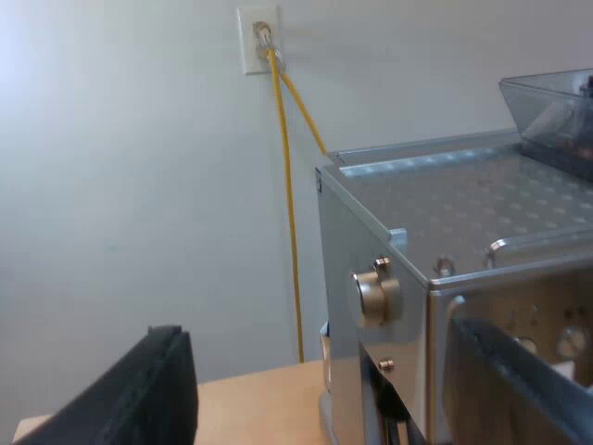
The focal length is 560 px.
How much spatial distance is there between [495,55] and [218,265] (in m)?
0.74

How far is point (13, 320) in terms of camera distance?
112.6 centimetres

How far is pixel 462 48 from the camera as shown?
118.8 cm

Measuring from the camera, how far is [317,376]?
2.374 ft

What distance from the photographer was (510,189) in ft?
1.21

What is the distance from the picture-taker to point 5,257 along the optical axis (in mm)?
1100

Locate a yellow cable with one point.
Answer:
(290, 204)

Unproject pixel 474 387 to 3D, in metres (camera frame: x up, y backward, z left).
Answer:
(-0.027, -0.102, -0.031)

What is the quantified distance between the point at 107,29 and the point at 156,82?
124mm

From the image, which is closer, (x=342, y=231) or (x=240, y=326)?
(x=342, y=231)

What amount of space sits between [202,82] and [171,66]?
0.06 m

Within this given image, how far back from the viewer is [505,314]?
27.0cm

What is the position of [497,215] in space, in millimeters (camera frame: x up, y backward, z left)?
(12, -329, -113)

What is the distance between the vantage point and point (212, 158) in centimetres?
114.1

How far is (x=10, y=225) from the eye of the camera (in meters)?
1.09

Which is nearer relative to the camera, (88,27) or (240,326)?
(88,27)

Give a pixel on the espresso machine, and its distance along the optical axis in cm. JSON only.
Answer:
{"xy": [445, 222], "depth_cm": 32.4}

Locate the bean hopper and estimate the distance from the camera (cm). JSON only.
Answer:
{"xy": [556, 111], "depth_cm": 38.7}

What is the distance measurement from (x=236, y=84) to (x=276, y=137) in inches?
5.12

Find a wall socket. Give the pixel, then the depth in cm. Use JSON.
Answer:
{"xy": [253, 41], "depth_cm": 109.5}

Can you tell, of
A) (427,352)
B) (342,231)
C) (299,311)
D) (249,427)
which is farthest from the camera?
(299,311)
